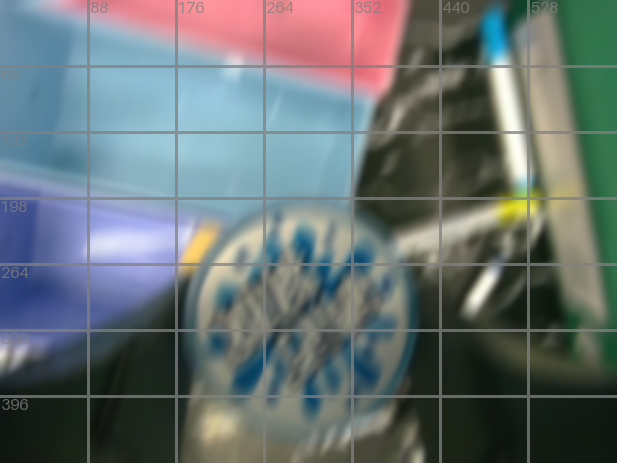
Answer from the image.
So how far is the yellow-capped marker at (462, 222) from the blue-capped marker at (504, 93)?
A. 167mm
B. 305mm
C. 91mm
C.
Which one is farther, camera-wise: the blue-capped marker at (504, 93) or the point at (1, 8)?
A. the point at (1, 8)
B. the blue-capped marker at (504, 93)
B.
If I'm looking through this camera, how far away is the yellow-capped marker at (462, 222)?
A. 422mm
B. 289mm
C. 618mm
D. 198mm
B.
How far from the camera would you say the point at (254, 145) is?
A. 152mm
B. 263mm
B.
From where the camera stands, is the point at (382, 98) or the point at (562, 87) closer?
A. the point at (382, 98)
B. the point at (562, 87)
B.
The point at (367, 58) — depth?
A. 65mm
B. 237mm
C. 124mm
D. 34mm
B.
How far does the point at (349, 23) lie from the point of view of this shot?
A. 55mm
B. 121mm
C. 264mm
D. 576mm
C.
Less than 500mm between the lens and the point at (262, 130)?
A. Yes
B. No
A.
